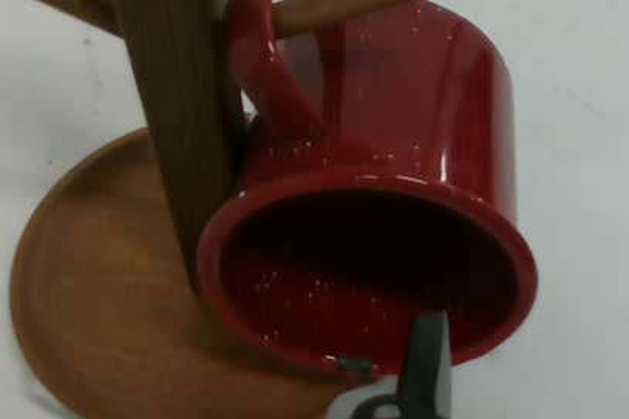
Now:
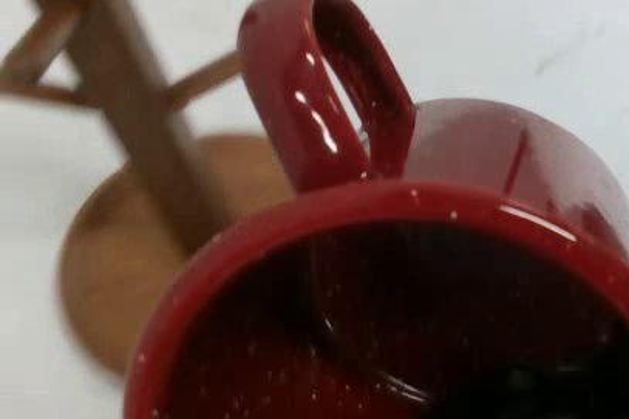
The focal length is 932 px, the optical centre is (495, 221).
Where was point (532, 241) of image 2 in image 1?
moved
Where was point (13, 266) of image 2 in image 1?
out of view
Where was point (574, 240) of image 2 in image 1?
moved
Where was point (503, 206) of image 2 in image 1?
moved
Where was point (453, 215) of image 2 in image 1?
moved
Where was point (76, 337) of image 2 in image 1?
[26, 328]
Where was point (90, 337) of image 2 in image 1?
[43, 332]
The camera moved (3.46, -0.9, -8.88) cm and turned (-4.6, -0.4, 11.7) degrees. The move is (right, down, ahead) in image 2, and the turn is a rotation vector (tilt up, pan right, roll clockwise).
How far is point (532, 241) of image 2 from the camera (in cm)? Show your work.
Match in image 1: it moved, so can't triangulate
Depth by eye ≈ 13.3 cm
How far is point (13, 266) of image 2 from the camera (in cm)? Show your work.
Match in image 1: out of view, so can't triangulate
Depth by eye ≈ 45.2 cm
